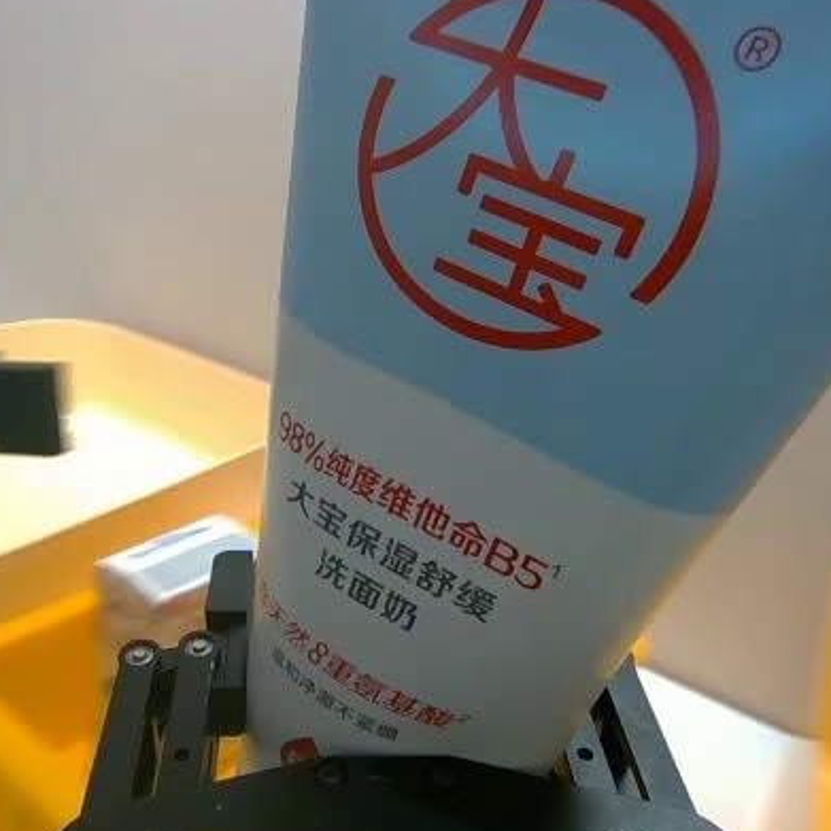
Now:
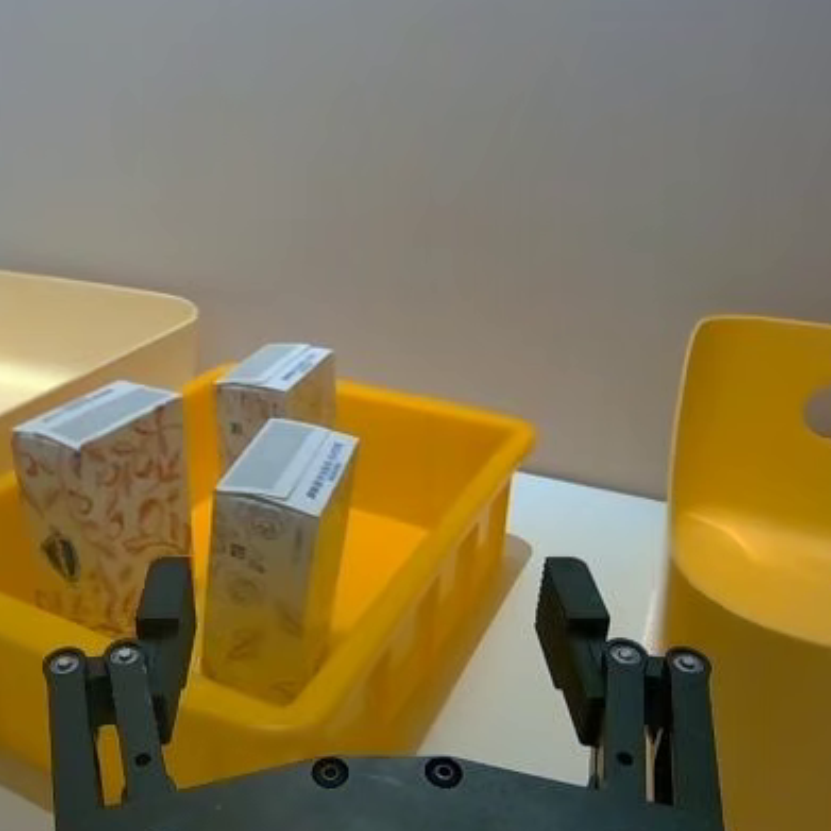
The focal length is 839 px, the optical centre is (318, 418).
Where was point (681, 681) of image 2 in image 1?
on the gripper
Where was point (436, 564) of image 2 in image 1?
hidden
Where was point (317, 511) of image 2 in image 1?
hidden
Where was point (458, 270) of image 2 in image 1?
hidden
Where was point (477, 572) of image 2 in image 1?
hidden
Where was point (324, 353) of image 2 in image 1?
hidden
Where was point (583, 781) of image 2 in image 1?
out of view
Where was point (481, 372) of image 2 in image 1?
hidden
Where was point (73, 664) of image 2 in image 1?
on the gripper
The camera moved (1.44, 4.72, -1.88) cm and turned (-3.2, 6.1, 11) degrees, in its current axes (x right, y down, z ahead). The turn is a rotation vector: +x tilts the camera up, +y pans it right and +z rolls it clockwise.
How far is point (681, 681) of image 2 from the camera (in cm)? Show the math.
Same point in image 1: it moves with the camera, so can't triangulate
Depth: about 14.3 cm
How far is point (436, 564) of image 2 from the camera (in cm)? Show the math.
Same point in image 1: hidden, so can't triangulate
Depth: about 29.2 cm
